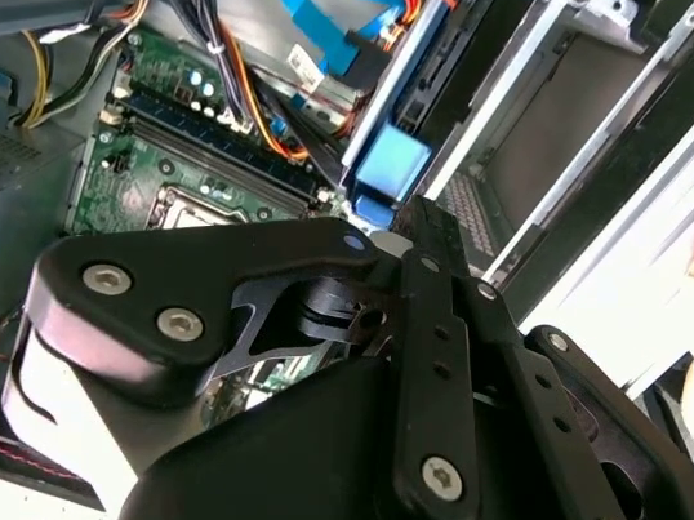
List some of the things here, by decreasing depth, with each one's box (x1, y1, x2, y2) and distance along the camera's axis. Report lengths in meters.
1. green motherboard: [70, 124, 292, 234], 0.367 m
2. green motherboard: [125, 30, 243, 132], 0.327 m
3. orange cable: [221, 23, 308, 160], 0.289 m

